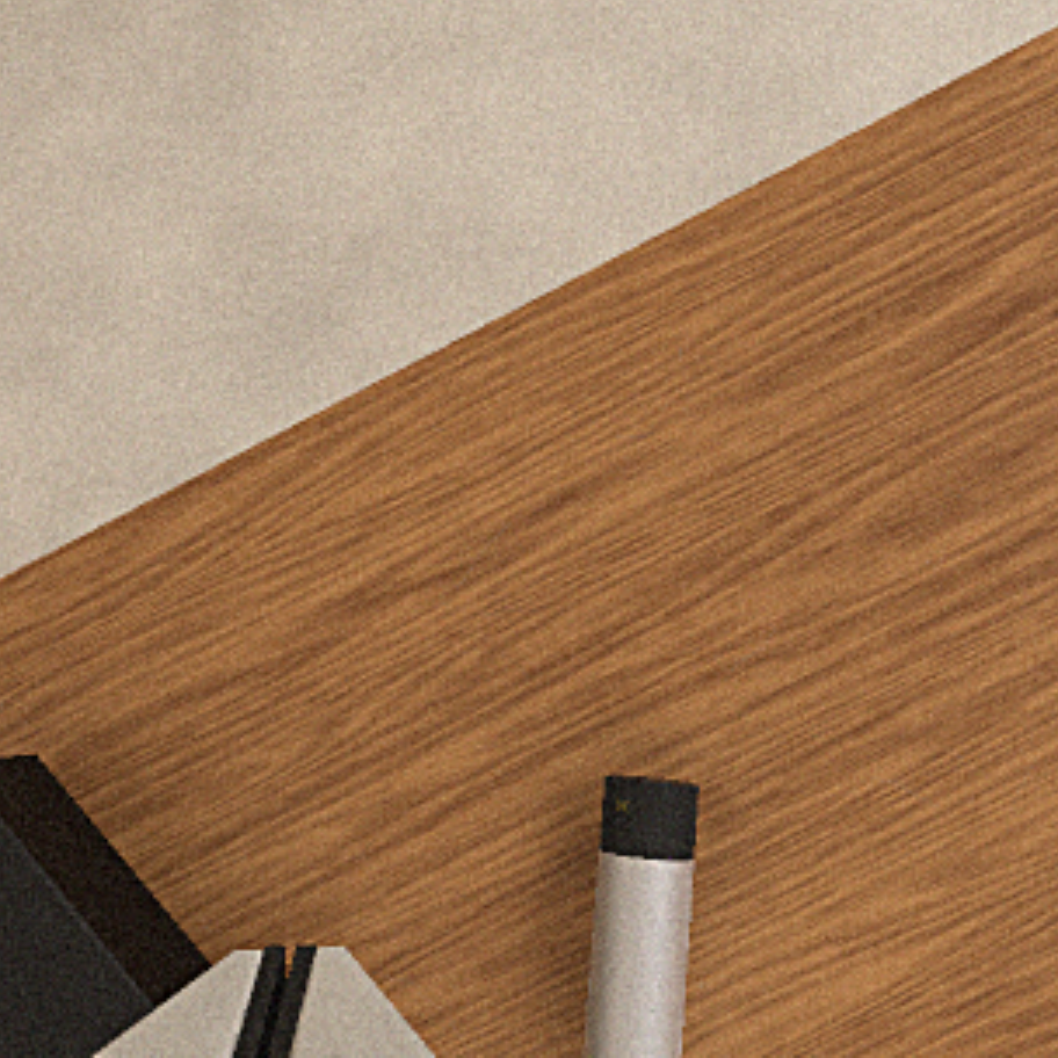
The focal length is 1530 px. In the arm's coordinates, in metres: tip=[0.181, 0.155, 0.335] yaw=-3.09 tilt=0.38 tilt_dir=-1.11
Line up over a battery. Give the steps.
Battery: pixel (642, 917)
Spot straight below the gripper: (597, 798)
Error right in the image: about 0.011 m
Error up in the image: about -0.023 m
Image right, in the arm's axes = (cos(yaw), sin(yaw)) = (cos(-3.09), sin(-3.09)) = (-0.999, -0.052)
Image up, in the arm's axes = (-sin(yaw), cos(yaw)) = (0.052, -0.999)
Move = error right * image right + error up * image up = 0.011 * (-0.999, -0.052) + (-0.023) * (0.052, -0.999) = (-0.012, 0.022) m
New position = tip + move = (0.181, 0.155) + (-0.012, 0.022) = (0.169, 0.177) m
Length of the move = sqrt((-0.012)^2 + 0.022^2) = 0.025 m
Lined up before the move (within 0.02 m)? 0.025 >= 0.02, so no
